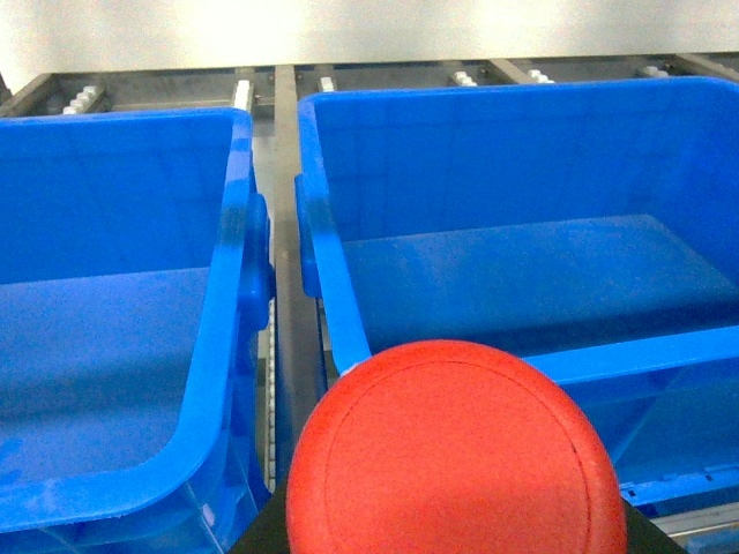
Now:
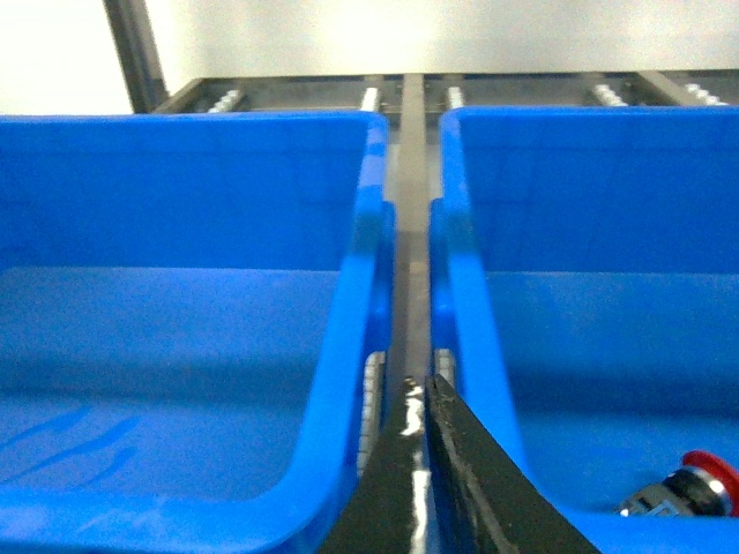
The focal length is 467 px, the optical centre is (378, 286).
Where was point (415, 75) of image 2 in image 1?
[286, 66]
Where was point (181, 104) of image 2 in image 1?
[29, 103]
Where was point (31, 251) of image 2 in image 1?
out of view
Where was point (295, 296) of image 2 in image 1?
[180, 294]
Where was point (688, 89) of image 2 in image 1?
[532, 74]
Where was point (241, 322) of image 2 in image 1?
[126, 327]
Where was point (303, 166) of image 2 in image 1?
[172, 165]
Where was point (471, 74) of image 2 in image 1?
[341, 64]
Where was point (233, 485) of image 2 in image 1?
hidden
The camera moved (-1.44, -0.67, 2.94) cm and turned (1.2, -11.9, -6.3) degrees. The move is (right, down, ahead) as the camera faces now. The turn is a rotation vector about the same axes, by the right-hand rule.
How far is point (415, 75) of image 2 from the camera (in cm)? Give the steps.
In image 1: (286, 66)
Lens distortion: small
Without the rotation = (286, 66) rotated by (-1.2, 11.9, 6.3) degrees = (408, 77)
Shift in x = 408 - 415 = -7 px, too small to triangulate
Depth by eye: about 93.3 cm
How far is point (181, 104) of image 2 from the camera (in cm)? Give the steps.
In image 1: (29, 103)
Lens distortion: small
Without the rotation = (29, 103) rotated by (-1.2, 11.9, 6.3) degrees = (181, 106)
Shift in y = 106 - 104 = 2 px, too small to triangulate
Depth by eye: about 87.7 cm
